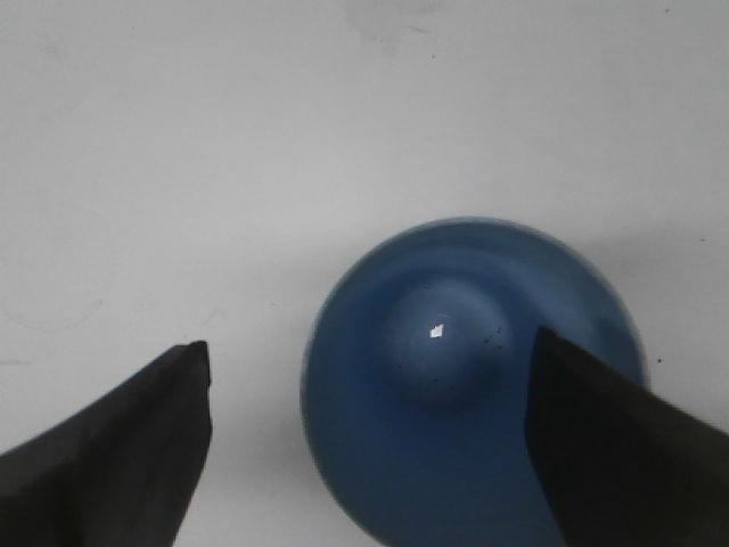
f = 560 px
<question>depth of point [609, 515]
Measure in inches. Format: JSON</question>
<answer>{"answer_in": 3.5}</answer>
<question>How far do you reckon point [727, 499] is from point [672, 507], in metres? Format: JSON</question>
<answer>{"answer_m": 0.010}</answer>
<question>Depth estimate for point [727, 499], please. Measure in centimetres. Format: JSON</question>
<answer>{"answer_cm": 6.5}</answer>
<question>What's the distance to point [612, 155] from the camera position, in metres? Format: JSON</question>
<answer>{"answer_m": 0.206}</answer>
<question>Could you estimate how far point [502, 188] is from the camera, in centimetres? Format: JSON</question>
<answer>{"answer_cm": 20.7}</answer>
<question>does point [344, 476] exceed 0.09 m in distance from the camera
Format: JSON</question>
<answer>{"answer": true}</answer>
